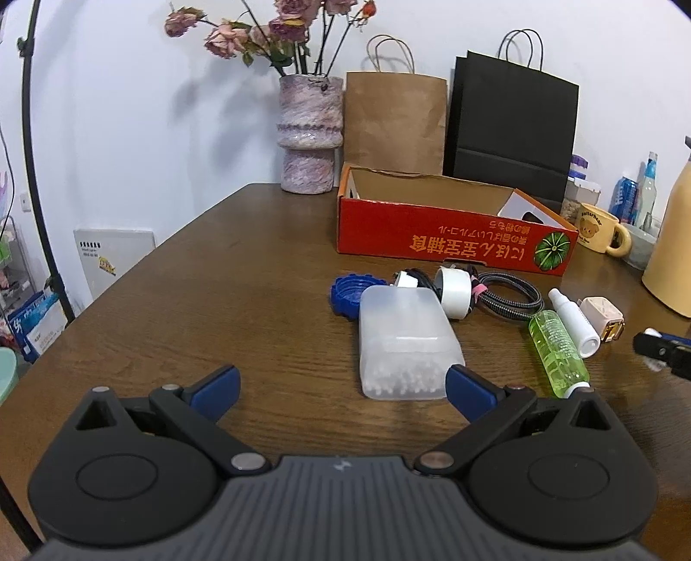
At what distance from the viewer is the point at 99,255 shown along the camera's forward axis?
90.8 centimetres

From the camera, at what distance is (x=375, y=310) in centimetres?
22.7

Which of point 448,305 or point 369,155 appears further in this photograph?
point 369,155

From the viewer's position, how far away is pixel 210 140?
27.58 inches

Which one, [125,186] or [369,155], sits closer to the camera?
[369,155]

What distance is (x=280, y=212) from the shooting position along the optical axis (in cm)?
52.4

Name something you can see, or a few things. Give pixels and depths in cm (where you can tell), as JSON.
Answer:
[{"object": "blue cap", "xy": [348, 294], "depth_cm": 28.1}, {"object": "coiled cable", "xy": [505, 298]}, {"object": "beige charger cube", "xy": [603, 317], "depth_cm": 25.0}, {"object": "green bottle", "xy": [559, 352], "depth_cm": 21.7}, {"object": "white spray bottle", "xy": [575, 322], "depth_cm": 25.2}, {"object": "brown bag", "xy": [395, 125], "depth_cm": 58.3}]

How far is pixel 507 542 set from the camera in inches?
1.35

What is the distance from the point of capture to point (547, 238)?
0.362m

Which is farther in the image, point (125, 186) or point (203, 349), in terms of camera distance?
point (125, 186)

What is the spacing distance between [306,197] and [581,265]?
0.525 metres

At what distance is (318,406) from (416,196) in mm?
476

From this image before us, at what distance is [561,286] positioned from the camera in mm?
367

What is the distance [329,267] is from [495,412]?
0.978 ft

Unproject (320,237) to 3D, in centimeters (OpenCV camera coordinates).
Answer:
(-3.2, -7.0, 44.1)

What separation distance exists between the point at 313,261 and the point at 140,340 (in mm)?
213

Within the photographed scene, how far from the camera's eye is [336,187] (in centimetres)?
68.4

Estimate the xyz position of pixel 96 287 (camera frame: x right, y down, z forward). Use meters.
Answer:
(-0.965, -0.002, 0.988)
